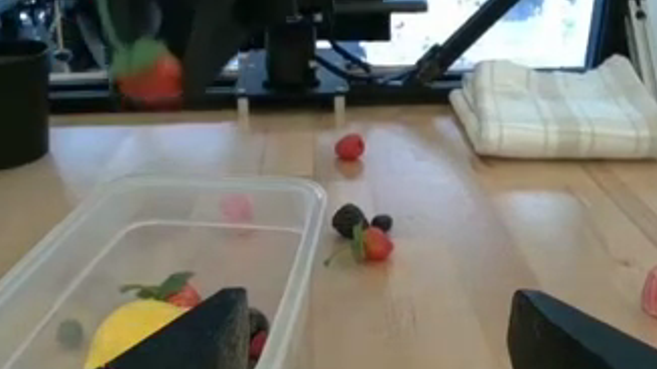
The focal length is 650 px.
Prompt: Identify whether the tub at [117, 273] is left or right of the gripper in the image. Use a full sentence.
Response: The side of the gripper that the tub at [117, 273] is on is the left.

Prompt: From the tips of the fingers, how far forward along the approach axis is the tub at [117, 273]? Use a full sentence.
Response: Along the gripper's pointing direction, the tub at [117, 273] lies ahead of the fingertips by 9.1 inches.

